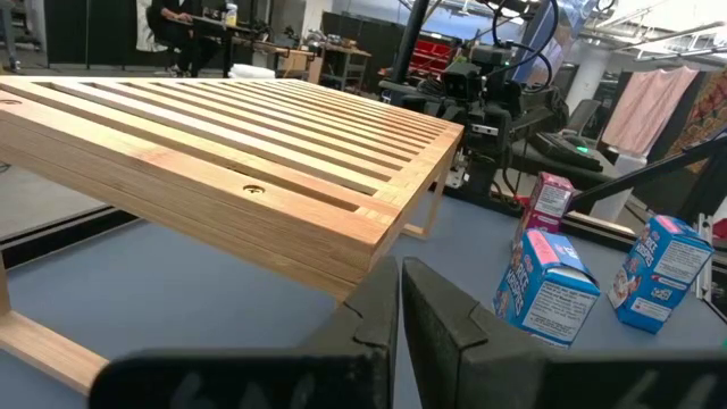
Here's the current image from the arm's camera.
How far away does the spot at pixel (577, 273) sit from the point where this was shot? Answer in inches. Around 9.8 inches.
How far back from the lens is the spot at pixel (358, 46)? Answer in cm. Around 489.4 centimeters.
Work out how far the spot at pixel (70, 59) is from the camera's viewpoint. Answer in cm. Around 368.5 centimeters.
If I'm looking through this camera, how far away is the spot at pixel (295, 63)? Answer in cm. Around 430.3 centimeters.
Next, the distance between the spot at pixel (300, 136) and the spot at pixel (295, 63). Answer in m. Around 4.458 meters.
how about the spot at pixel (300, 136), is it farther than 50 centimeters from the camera No.
